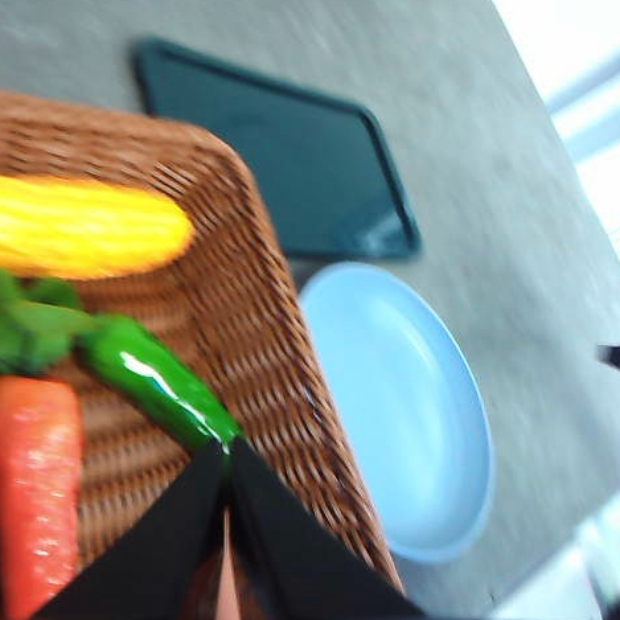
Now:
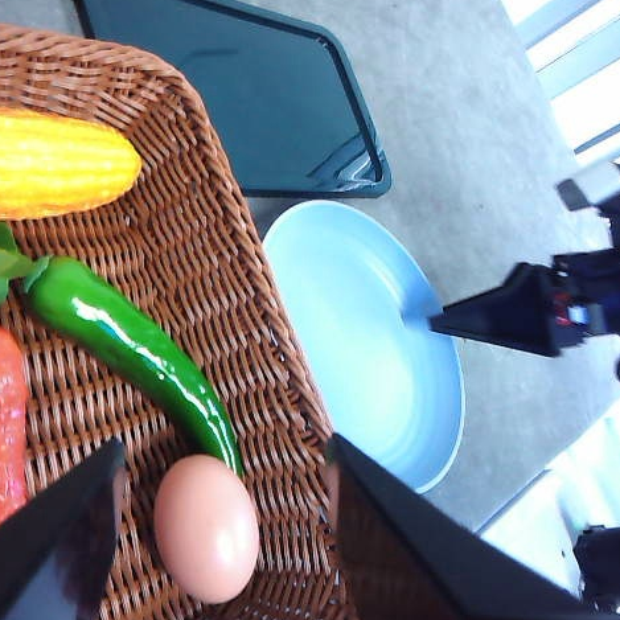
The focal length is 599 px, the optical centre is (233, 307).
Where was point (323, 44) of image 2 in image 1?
[359, 118]
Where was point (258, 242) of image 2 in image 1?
[298, 305]
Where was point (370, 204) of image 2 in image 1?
[401, 266]
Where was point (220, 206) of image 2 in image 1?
[263, 272]
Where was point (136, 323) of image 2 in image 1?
[180, 377]
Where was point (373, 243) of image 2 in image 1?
[404, 308]
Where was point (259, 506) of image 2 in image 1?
hidden
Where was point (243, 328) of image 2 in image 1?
[280, 386]
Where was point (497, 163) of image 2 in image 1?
[526, 231]
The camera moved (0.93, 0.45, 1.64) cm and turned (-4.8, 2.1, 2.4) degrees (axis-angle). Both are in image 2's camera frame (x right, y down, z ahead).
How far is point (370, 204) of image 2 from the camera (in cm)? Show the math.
In image 1: (401, 266)
Lens distortion: small
Corrected for the turn = (401, 266) rotated by (4.8, -2.1, -2.4) degrees = (376, 209)
Parallax in x = 376 - 370 = 6 px, too small to triangulate
Estimated depth ≈ 51.2 cm
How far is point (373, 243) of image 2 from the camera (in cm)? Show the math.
In image 1: (404, 308)
Lens distortion: small
Corrected for the turn = (404, 308) rotated by (4.8, -2.1, -2.4) degrees = (380, 251)
Parallax in y = 251 - 243 = 8 px, too small to triangulate
Estimated depth ≈ 46.9 cm
